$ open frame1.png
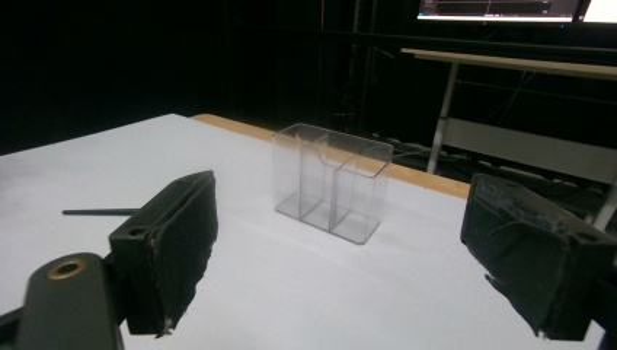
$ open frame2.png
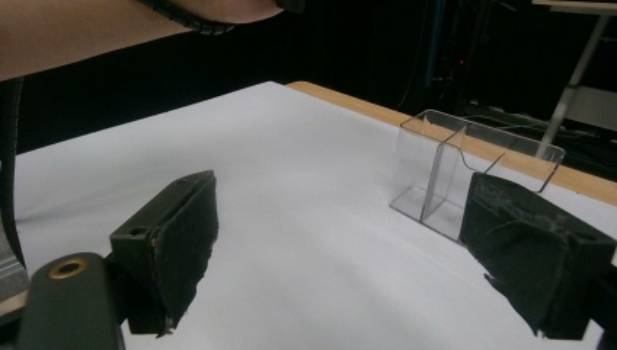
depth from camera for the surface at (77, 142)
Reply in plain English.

About 509 millimetres from the camera.

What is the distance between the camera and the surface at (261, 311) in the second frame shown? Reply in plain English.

Maybe 260 millimetres.

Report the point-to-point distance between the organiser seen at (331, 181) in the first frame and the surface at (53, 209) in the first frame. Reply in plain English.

It's about 349 millimetres.

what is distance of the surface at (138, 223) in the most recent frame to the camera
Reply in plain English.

It's about 67 millimetres away.

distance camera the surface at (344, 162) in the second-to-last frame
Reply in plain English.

Depth: 379 millimetres.

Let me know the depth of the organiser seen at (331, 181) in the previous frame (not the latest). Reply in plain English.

Maybe 338 millimetres.

